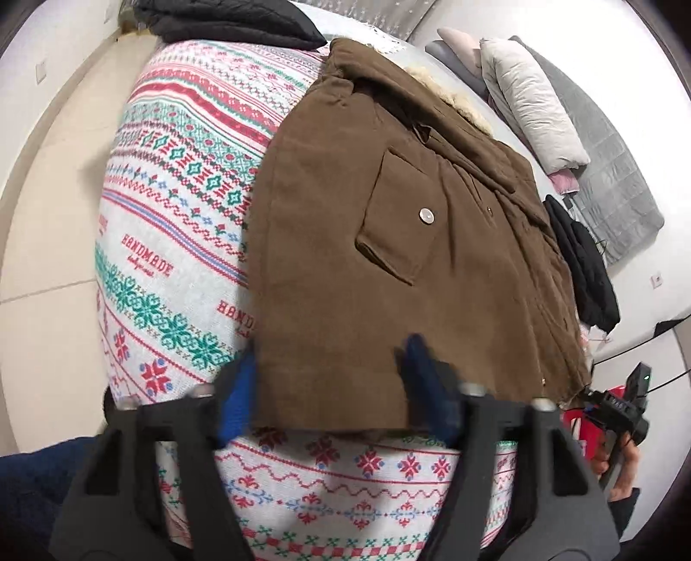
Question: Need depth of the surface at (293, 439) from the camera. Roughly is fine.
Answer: ~105 mm

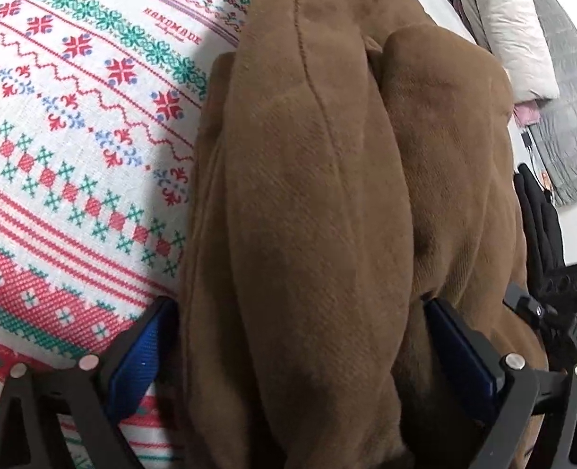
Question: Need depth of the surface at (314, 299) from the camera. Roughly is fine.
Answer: ~64 mm

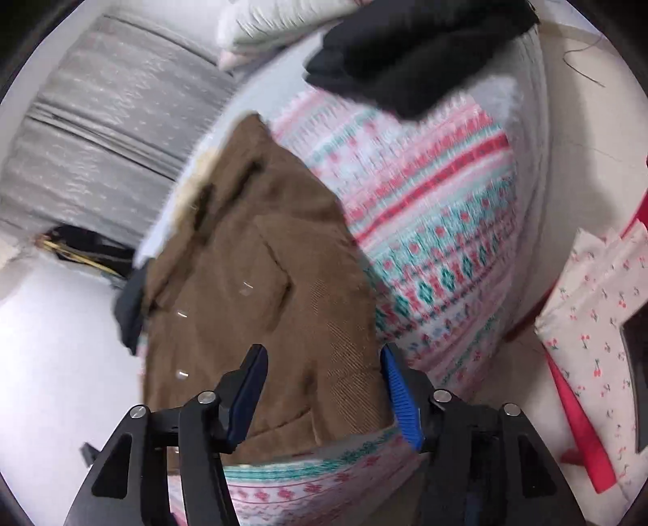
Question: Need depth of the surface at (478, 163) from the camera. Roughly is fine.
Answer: ~153 mm

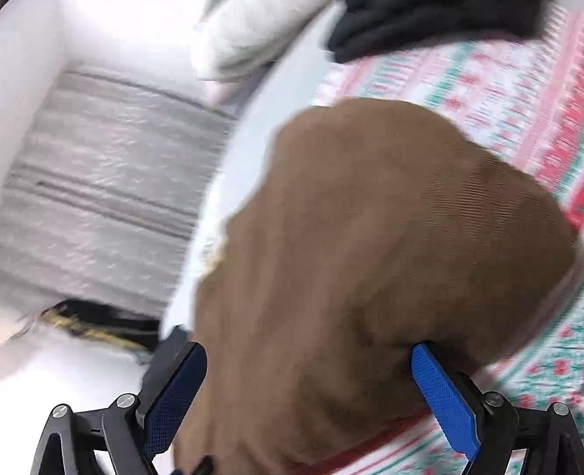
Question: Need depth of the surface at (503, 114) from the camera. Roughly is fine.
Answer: ~116 mm

